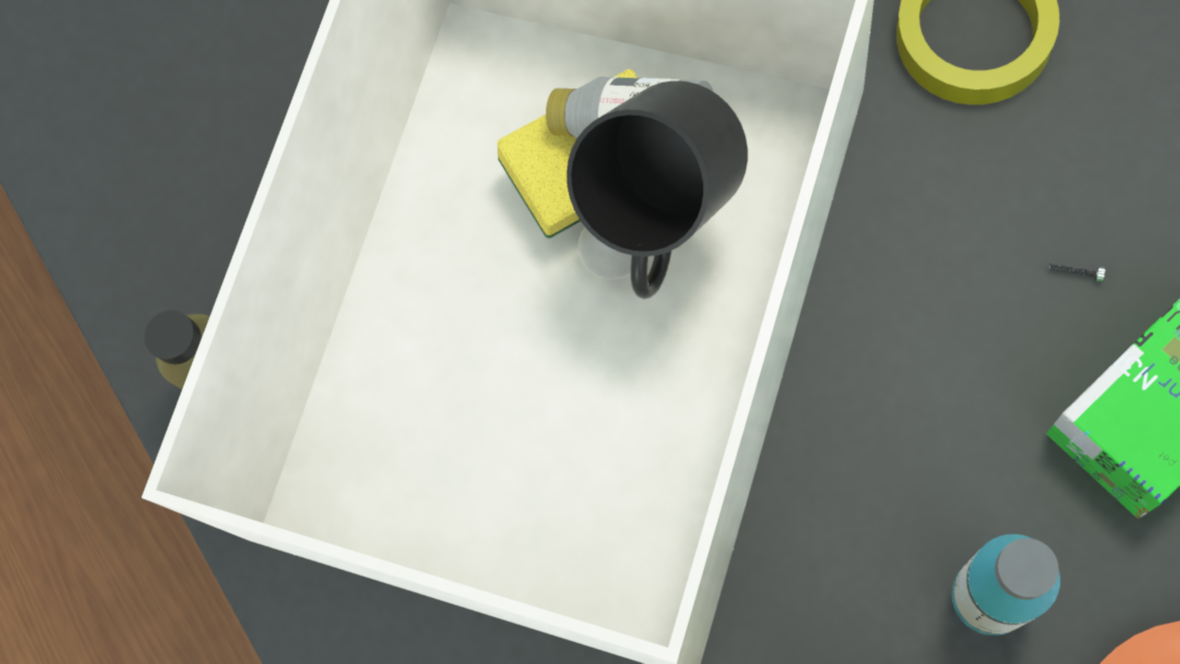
Operator: What's the depth of the spot at pixel x=621, y=333 in this frame in centimeters? No need to be exact.
Robot: 97 centimeters or so.
Operator: Estimate the real-world distance between the bottle @ x=1006, y=585 and the spot at pixel x=601, y=552. Use centimeters. No need to be exact.
Robot: Approximately 27 centimeters.
Operator: Is the mug @ x=656, y=173 or the bottle @ x=1006, y=585 the nearer one?
Robot: The bottle.
